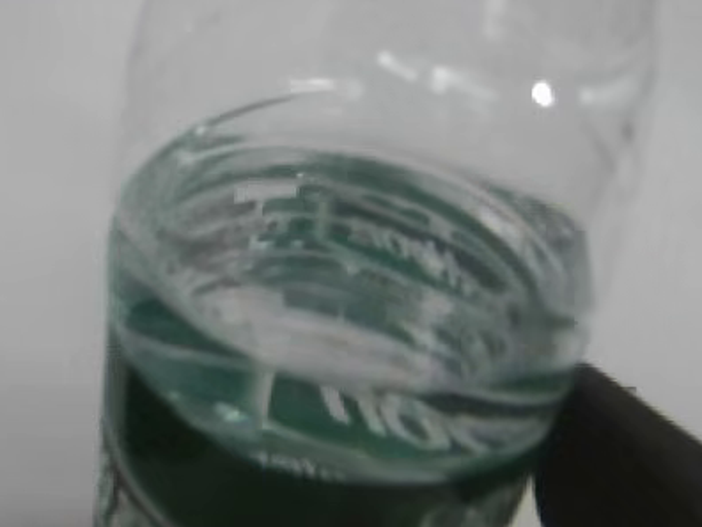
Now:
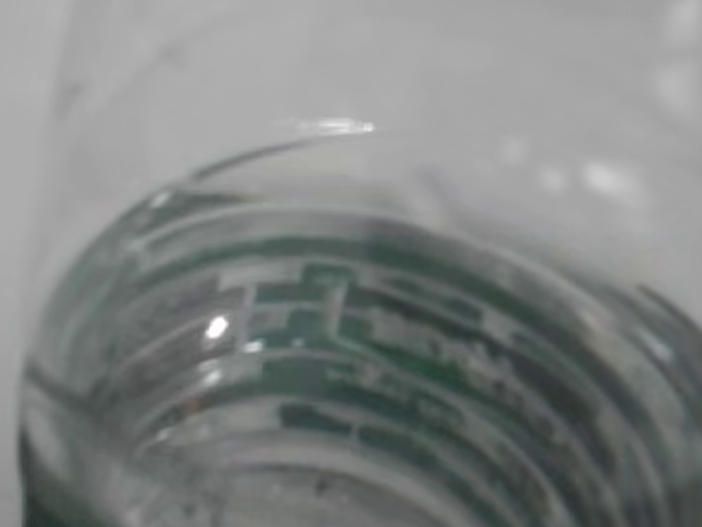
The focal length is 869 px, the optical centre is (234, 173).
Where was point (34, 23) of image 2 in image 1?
[63, 24]
